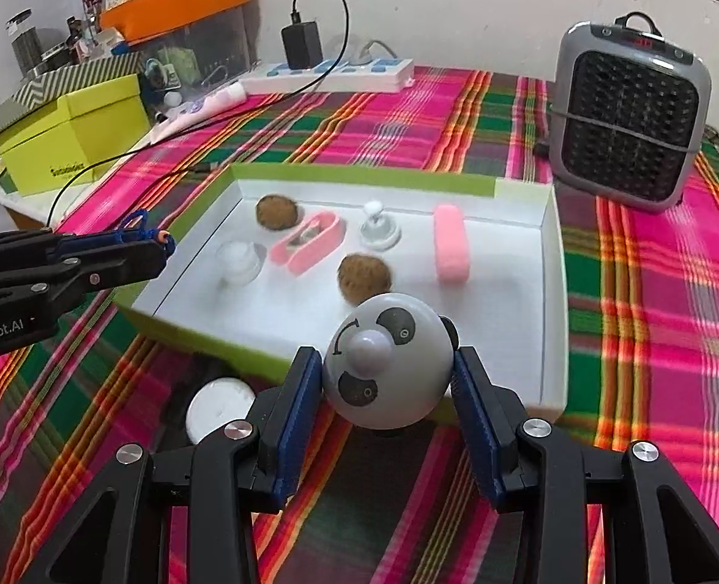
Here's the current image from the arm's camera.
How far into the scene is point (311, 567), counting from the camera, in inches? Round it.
5 in
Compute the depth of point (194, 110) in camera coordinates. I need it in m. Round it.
0.43 m
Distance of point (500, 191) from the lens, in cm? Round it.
22 cm
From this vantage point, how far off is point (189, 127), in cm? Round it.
44 cm
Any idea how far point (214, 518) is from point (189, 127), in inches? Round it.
20 in
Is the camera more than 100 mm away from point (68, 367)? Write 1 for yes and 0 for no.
1
